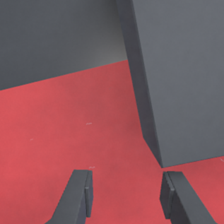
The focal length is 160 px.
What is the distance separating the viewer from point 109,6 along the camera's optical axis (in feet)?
0.39

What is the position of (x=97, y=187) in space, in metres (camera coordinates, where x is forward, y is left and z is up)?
(0.142, 0.013, -0.068)

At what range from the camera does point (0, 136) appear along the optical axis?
134 mm

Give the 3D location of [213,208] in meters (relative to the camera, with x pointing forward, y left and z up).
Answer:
(0.145, -0.093, -0.089)

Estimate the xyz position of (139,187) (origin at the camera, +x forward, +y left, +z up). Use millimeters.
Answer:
(142, -25, -67)

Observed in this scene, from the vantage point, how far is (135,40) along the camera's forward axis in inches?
3.08

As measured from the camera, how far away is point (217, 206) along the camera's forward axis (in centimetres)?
14.5

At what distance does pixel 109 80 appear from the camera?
0.13 m

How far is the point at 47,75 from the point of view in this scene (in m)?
0.13

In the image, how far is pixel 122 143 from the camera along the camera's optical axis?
135mm

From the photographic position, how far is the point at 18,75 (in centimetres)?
12.8

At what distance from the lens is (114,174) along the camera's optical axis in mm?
140
